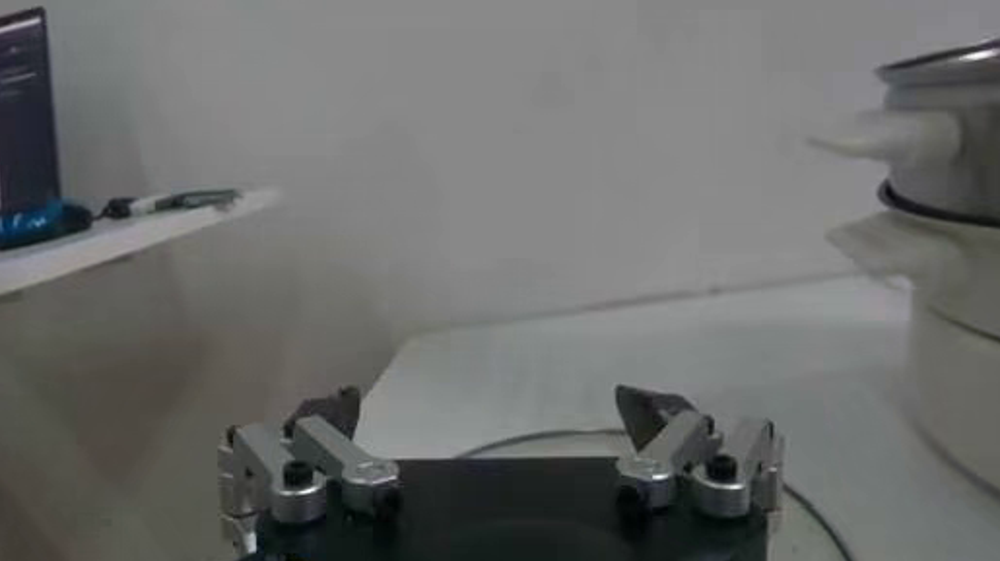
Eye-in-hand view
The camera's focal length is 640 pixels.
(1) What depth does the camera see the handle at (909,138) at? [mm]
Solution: 300 millimeters.
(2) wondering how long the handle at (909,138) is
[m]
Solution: 0.078 meters.
